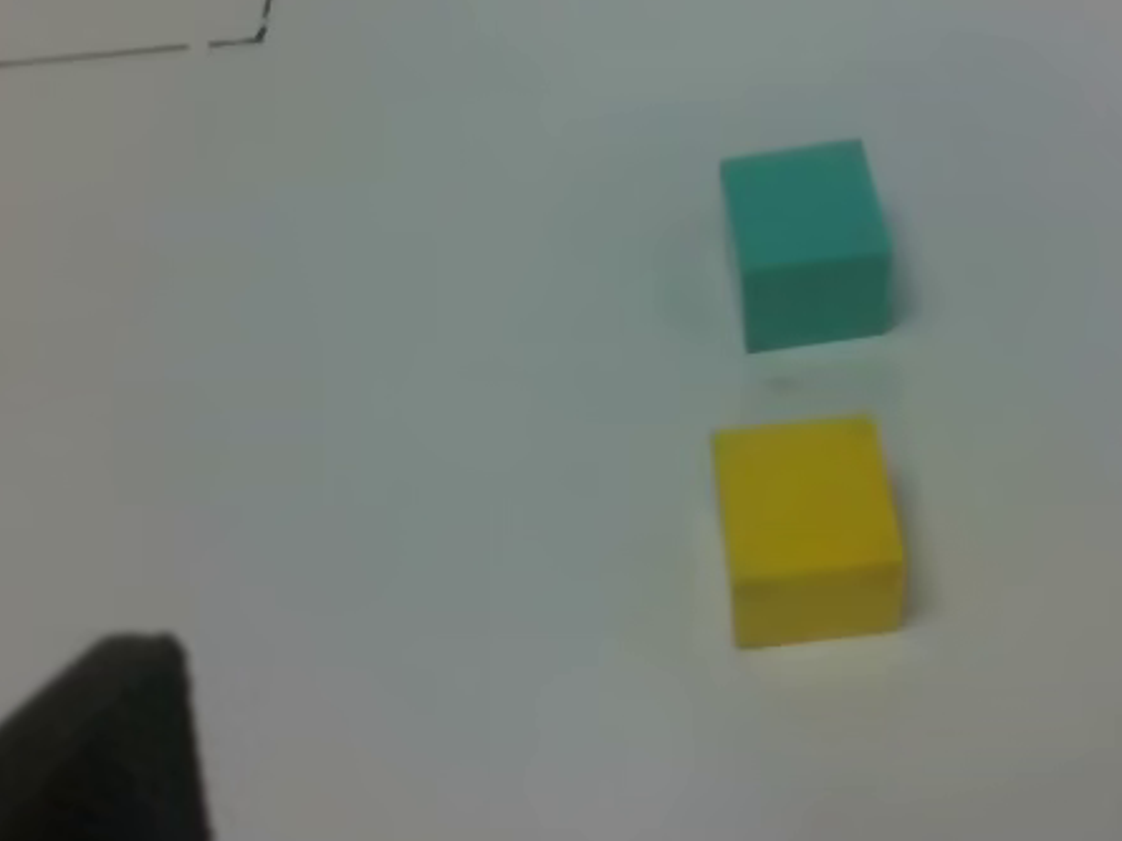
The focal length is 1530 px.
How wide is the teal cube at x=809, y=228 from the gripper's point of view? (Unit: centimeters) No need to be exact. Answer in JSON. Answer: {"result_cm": 4}
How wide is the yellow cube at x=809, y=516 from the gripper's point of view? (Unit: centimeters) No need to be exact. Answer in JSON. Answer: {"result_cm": 4}
